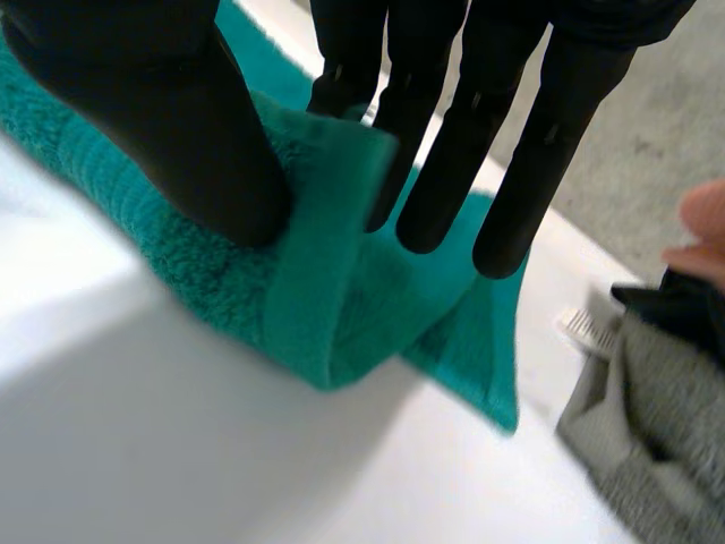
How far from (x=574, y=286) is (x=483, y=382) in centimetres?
19.3

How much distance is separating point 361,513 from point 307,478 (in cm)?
1.7

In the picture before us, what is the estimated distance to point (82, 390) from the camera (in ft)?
0.321

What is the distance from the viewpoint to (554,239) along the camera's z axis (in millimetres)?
402

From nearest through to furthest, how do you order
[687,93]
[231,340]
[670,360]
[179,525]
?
[179,525] < [231,340] < [670,360] < [687,93]

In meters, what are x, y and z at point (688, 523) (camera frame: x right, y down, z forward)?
(0.113, 0.087, 0.152)

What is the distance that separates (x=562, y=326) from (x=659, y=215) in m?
0.312

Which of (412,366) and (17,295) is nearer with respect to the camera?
(17,295)

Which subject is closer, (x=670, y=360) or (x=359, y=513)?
(x=359, y=513)

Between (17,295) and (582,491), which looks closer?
(17,295)

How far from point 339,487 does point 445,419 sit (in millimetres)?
51

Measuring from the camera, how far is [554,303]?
0.913 ft

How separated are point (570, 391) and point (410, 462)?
0.378 feet

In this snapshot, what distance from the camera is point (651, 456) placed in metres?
0.166

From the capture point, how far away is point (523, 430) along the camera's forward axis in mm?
170

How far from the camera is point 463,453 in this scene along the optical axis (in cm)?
14.5

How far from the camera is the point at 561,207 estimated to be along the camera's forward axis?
51.3 centimetres

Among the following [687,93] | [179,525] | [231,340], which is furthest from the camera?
[687,93]

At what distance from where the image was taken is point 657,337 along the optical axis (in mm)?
225

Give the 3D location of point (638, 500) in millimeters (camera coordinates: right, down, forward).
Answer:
(100, 83, 158)

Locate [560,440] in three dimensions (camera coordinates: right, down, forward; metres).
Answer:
(0.080, 0.069, 0.177)

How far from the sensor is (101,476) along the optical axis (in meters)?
0.090
